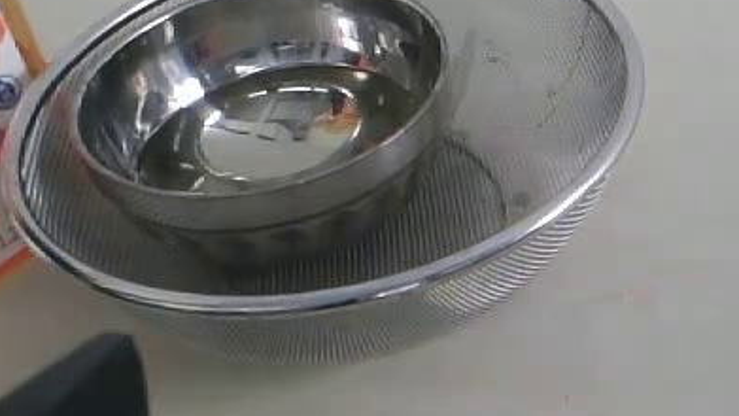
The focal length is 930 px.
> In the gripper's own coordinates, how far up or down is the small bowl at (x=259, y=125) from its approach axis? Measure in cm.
down by 5.1 centimetres
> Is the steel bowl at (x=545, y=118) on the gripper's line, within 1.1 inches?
no
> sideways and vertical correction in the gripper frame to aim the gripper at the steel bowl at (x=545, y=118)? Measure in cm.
right by 2.5 centimetres; down by 5.4 centimetres
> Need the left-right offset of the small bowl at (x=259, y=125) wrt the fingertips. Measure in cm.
left by 9.0 centimetres
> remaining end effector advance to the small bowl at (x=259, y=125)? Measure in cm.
25.0 centimetres
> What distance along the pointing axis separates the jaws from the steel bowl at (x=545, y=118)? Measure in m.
0.265 metres
